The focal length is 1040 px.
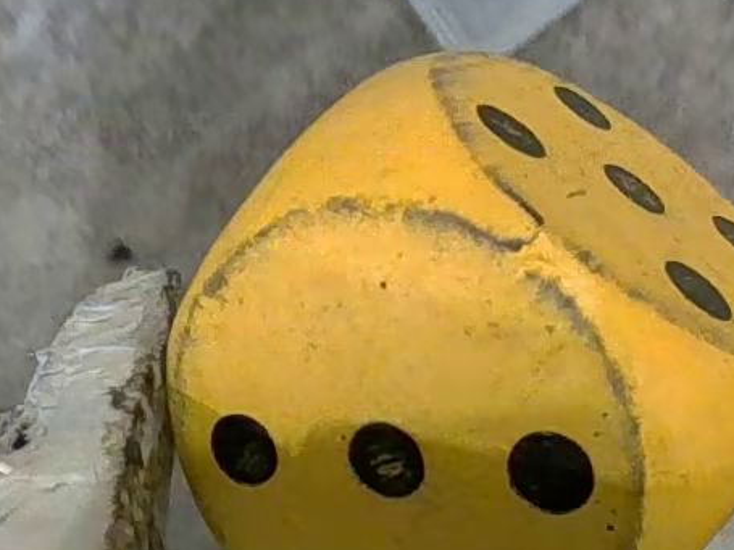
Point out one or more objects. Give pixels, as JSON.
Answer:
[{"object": "yellow die", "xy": [484, 384]}]

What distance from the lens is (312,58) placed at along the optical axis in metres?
0.492

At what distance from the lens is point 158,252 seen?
50.7cm

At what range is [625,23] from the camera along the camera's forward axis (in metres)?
0.478

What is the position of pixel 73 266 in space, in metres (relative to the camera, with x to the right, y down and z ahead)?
(-0.143, -0.003, 0.511)

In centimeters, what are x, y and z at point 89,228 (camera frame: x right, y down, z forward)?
(-13.4, -2.2, 50.9)

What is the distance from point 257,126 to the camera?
497 millimetres

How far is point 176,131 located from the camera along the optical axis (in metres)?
0.501

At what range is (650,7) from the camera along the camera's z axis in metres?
0.476

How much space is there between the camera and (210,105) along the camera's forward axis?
1.634 feet

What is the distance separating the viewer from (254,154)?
498 mm
